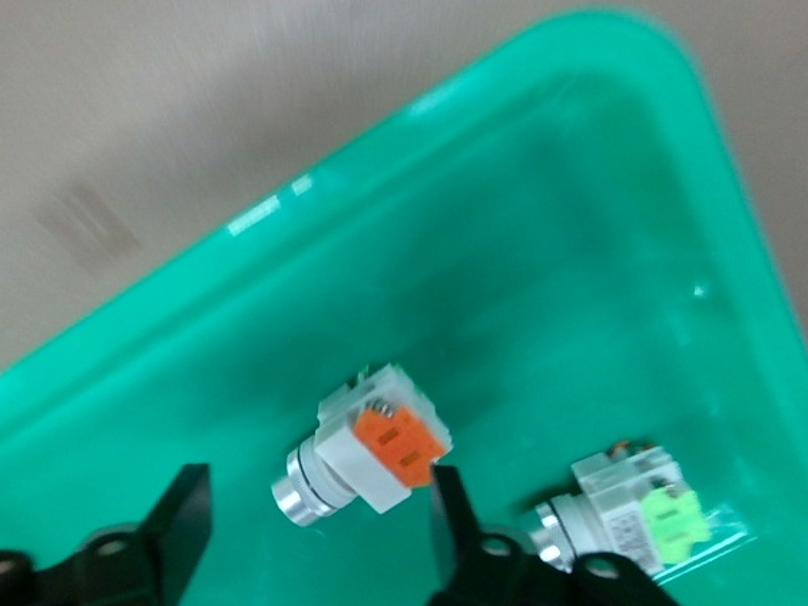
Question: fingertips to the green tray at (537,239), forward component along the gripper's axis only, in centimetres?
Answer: 3.7 cm

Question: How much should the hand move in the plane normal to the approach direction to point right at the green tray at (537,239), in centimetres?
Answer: 7.4 cm to the right, then 7.4 cm up

